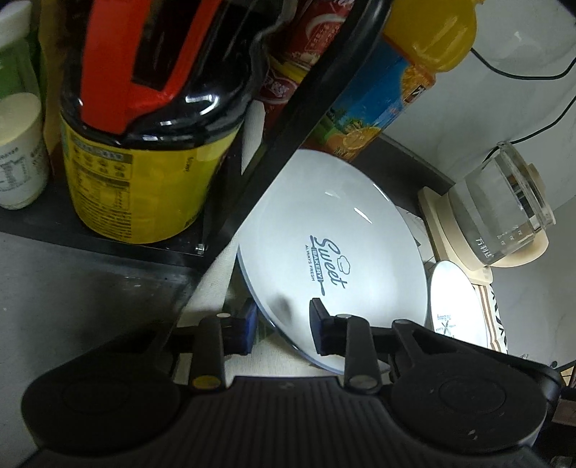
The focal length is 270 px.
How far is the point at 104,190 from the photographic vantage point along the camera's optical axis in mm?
97

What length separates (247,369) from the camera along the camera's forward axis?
6.14 inches

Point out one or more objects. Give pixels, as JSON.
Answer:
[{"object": "glass kettle", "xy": [504, 212]}]

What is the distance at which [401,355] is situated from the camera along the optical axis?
0.249 feet

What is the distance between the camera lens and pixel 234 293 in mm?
175

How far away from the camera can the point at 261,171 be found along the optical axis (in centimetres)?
10.0

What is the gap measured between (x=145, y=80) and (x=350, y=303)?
193 mm

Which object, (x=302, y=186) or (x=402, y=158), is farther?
(x=402, y=158)

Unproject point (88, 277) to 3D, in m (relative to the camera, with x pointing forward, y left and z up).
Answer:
(0.134, 0.123, -0.025)

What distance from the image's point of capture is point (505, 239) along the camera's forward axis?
0.283m

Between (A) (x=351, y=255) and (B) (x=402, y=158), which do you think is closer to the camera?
(A) (x=351, y=255)

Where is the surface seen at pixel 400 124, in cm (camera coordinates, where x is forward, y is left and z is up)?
(33.4, -16.5, 16.3)

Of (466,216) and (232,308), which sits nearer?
(232,308)

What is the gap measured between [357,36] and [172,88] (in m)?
0.065

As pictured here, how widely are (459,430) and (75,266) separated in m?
0.196

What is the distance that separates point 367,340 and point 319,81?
0.082 m

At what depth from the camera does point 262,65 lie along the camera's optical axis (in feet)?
0.310

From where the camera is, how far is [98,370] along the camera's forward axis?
53mm
